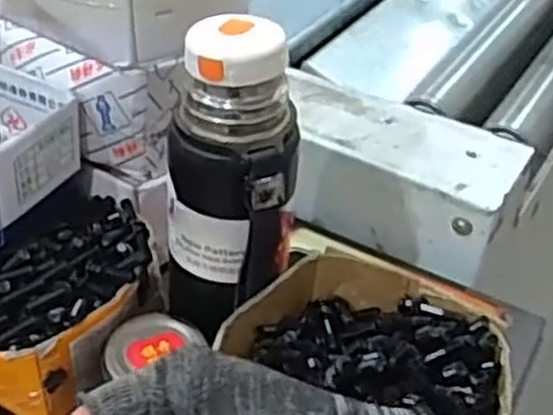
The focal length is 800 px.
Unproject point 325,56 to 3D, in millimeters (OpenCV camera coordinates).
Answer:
(48, -152, 804)

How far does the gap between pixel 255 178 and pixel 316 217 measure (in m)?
0.260

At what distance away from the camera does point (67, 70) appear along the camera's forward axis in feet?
1.674

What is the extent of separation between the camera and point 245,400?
0.295m

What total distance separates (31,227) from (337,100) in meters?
0.311

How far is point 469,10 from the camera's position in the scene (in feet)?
3.071

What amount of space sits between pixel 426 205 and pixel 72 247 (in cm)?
27.1

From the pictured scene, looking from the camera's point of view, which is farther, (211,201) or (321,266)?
(321,266)

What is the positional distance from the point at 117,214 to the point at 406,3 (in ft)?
1.638

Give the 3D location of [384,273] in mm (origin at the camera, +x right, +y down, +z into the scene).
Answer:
(65, 39, 508)

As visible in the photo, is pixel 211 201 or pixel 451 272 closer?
pixel 211 201

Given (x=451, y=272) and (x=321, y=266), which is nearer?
(x=321, y=266)

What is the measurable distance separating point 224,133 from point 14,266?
0.516 ft

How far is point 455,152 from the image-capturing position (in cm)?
65.2

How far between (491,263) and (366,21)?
3.383ft

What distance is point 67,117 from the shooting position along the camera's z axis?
49.8 cm

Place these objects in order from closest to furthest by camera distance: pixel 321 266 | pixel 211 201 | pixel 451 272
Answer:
pixel 211 201, pixel 321 266, pixel 451 272

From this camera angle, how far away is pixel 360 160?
623 millimetres

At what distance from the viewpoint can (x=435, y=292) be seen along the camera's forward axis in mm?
495

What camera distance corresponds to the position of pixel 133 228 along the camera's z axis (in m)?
0.519

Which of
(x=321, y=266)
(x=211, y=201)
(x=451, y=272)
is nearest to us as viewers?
(x=211, y=201)

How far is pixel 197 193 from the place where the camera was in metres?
0.456

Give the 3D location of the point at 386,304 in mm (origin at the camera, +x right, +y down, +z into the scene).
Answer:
(67, 60, 518)
